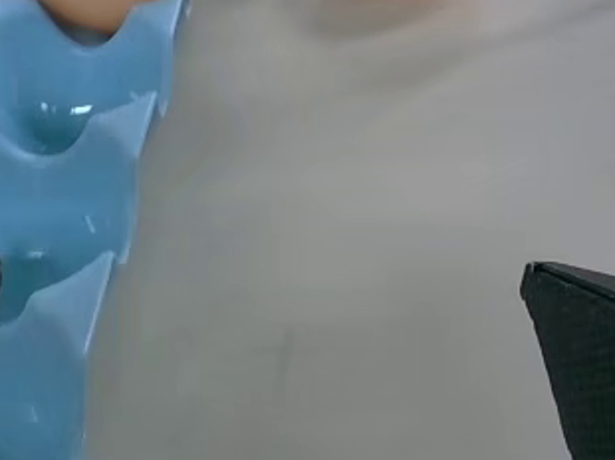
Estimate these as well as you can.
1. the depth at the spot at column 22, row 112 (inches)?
7.9
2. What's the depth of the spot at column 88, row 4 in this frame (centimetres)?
22.1
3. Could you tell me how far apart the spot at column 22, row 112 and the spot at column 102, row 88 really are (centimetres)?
2.4
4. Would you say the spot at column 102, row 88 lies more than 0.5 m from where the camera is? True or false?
false
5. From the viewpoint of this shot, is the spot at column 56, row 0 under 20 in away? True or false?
true
